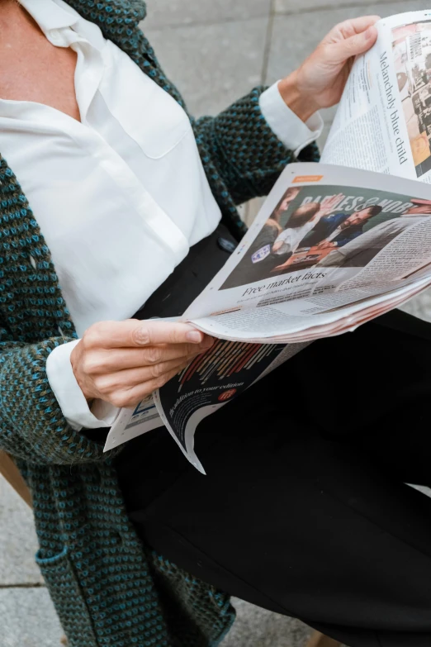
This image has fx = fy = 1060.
Does the surface at column 98, row 240 sit beyond the 140 cm mark from the camera? (yes/no)
no
Depth reading at the blouse cuff at column 75, row 393? (in cm) No need to be exact. Number only.
92
Camera-to-surface at column 391, row 414 range? (in cm) No need to be exact. Number only.
109
What's the distance from my viewpoint to the surface at column 395, row 392? (in cm) No need to be exact. Number only.
109
Camera-to-surface at column 108, row 274 range? (in cm) No need to be exact. Number only.
103
